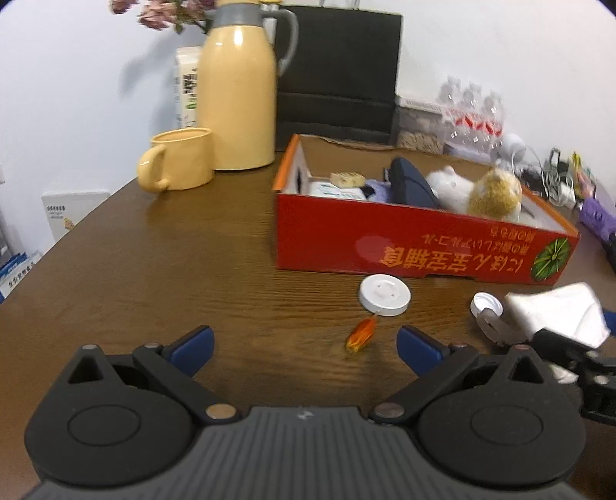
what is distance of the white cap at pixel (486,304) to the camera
Depth: 0.205 metres.
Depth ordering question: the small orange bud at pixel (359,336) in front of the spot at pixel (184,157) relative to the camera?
Yes
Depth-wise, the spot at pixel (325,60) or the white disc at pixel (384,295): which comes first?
The nearer one is the white disc at pixel (384,295).
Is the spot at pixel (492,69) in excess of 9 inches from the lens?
Yes
